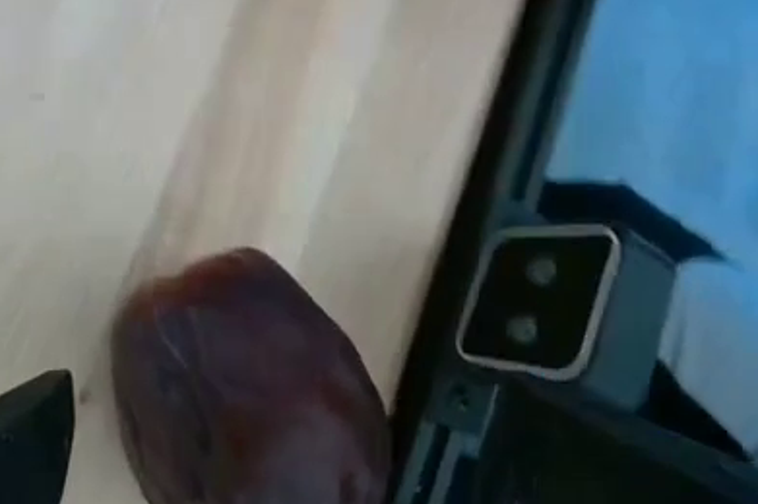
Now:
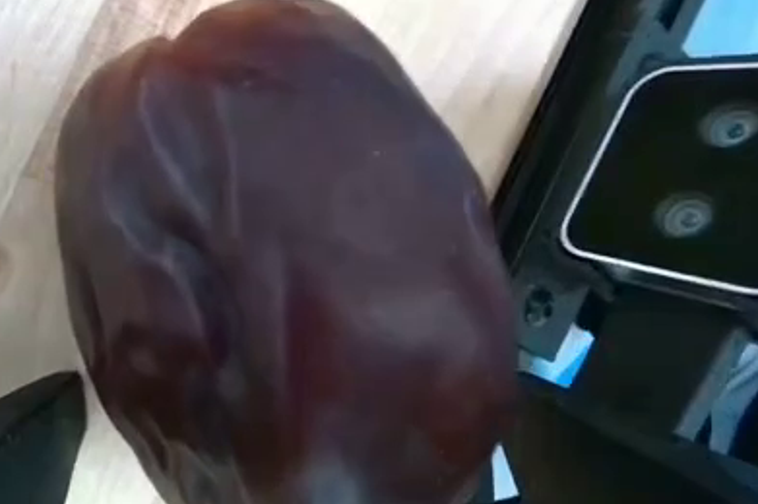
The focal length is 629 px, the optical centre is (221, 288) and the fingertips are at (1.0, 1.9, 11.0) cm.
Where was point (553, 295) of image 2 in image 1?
[467, 390]
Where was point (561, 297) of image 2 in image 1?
[474, 391]
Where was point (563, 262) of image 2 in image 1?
[464, 365]
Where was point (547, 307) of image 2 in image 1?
[463, 398]
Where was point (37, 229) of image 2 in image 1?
[104, 385]
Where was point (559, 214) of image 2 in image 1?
[455, 334]
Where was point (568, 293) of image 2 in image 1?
[480, 388]
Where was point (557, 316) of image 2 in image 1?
[474, 404]
